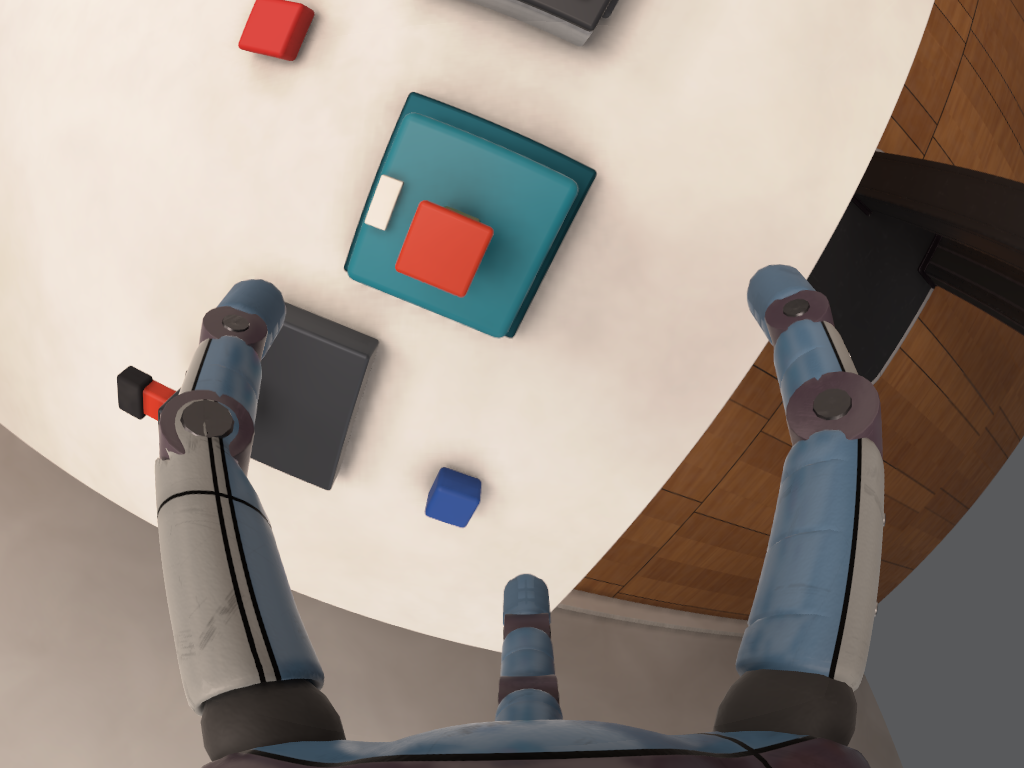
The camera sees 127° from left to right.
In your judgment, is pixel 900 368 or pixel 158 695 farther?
pixel 900 368

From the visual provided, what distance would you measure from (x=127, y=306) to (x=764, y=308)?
59.2cm

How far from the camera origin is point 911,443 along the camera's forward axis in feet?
4.705

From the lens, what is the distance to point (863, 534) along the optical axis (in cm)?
4.8

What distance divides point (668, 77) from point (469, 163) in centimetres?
19.4

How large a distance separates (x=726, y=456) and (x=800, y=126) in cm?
129.0

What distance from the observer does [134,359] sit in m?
0.433

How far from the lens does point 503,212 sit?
0.295 m

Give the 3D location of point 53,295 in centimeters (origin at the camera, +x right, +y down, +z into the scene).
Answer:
(-60.1, -11.6, 38.5)

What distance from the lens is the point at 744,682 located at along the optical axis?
0.044m

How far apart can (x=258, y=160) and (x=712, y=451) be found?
145.9cm

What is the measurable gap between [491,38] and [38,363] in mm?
748

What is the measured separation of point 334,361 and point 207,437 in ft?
1.143

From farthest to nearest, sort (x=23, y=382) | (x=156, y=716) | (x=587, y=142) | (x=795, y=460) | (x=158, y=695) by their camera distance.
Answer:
1. (x=158, y=695)
2. (x=156, y=716)
3. (x=23, y=382)
4. (x=587, y=142)
5. (x=795, y=460)

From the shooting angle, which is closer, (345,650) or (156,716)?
(156,716)

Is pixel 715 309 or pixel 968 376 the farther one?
pixel 968 376

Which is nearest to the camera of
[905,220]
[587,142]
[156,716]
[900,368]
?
[587,142]

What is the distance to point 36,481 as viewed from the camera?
953mm

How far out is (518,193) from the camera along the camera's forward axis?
289mm

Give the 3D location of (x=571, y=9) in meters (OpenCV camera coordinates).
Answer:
(0.040, -0.252, 0.238)

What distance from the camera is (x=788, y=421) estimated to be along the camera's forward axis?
0.227ft

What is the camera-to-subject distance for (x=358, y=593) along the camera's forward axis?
2.053ft

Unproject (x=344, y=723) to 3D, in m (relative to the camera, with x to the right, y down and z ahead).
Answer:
(-0.461, 0.935, 0.975)
